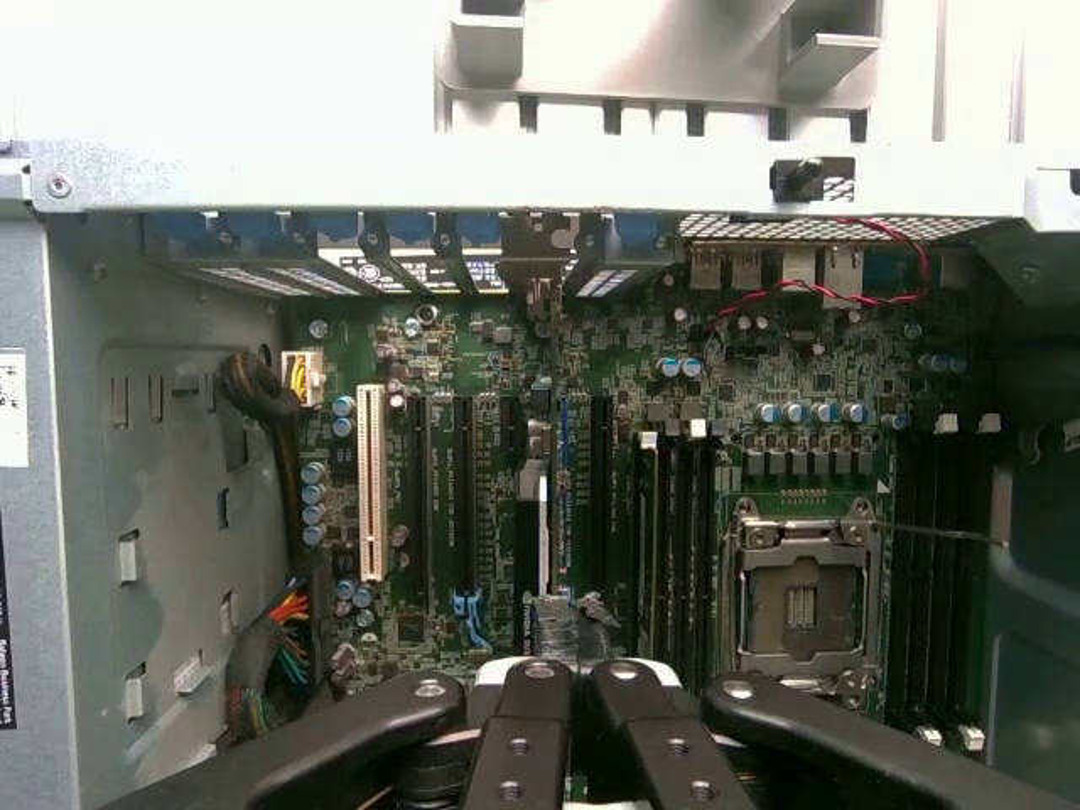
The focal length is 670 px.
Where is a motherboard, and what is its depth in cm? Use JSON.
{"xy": [665, 464], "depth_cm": 30.0}
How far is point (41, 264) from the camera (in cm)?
14.9
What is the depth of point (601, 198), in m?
0.148
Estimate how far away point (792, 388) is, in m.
0.304
